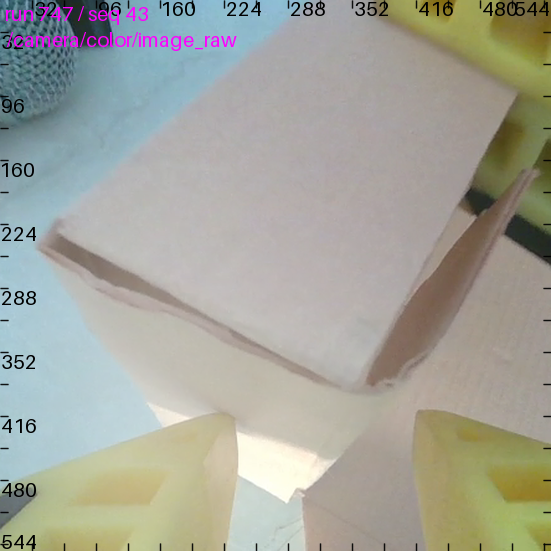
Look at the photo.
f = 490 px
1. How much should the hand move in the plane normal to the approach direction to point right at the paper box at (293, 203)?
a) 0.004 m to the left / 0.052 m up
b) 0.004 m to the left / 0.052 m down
a
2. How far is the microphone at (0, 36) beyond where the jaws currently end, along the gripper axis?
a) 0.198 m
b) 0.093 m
b
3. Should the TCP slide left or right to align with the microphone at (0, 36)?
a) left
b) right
a
